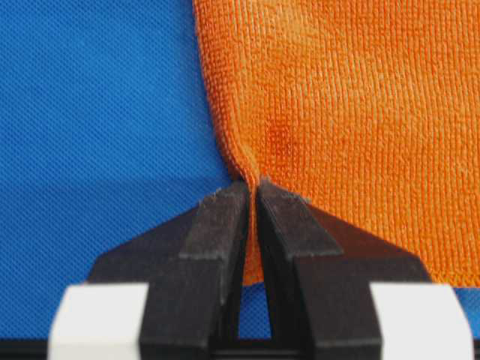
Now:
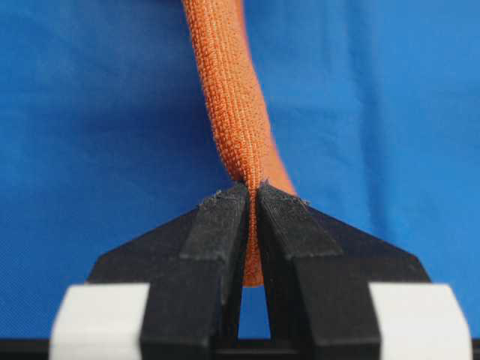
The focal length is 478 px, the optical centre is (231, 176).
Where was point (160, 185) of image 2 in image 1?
[112, 111]
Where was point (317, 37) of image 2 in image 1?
out of view
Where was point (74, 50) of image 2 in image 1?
out of view
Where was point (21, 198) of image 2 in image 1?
out of view
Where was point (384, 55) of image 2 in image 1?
out of view
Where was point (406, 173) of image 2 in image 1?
out of view
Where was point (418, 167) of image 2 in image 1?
out of view
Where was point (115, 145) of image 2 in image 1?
[22, 30]
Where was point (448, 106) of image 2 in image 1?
out of view
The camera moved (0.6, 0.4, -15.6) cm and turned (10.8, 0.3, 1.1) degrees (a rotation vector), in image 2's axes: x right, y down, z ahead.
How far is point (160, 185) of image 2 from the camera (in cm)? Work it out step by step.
In image 1: (112, 111)
Lens distortion: small
Corrected for the turn = (112, 111) rotated by (-10.8, -0.3, -1.1) degrees = (110, 204)
Shift in x = 110 − 160 = -50 px
Pixels from centre = 110 − 231 = -121 px
Depth = (focal length × move right − pixels from centre × move ahead) ÷ shift = (478 × 0.6 − (-121) × (-15.6)) ÷ (-50) = (286.8 − 1887.6) ÷ (-50) = -1600.8 ÷ (-50) = 32.0 cm
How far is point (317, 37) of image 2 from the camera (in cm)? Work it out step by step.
In image 1: out of view, so can't triangulate
Depth ≈ 34.1 cm
